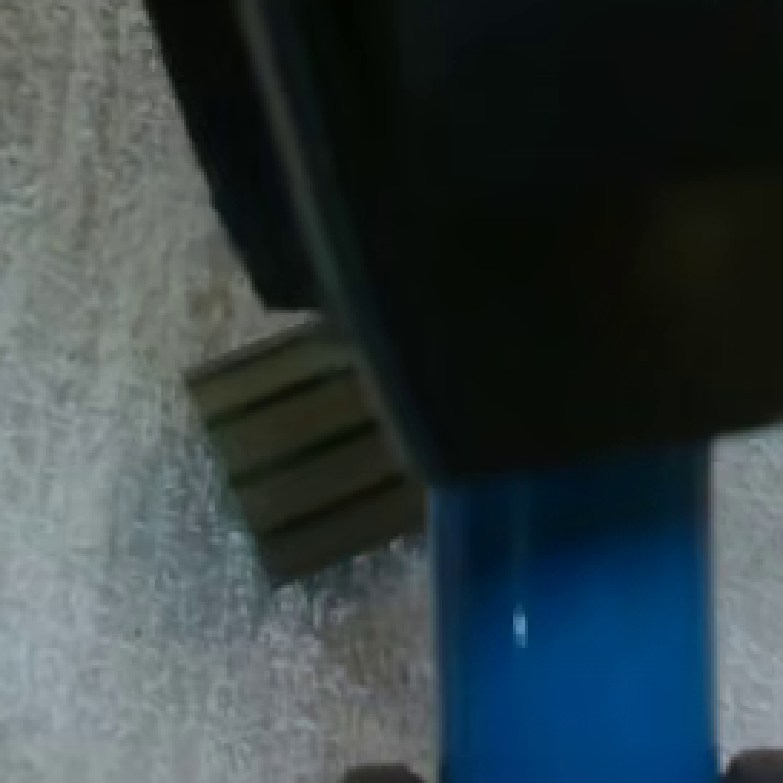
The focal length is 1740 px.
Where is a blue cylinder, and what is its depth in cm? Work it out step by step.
Location: (572, 575)
Edge pixels: (442, 738), (711, 729)
Apparent span = √((711 - 442)² + (738 - 729)²) = 269 px
True span ≈ 1.4 cm
Depth = focal length × true span / apparent span = 1740 × 1.4 / 269 = 9.1 cm
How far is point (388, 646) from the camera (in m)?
0.301
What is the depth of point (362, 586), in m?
0.305
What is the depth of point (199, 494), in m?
0.312
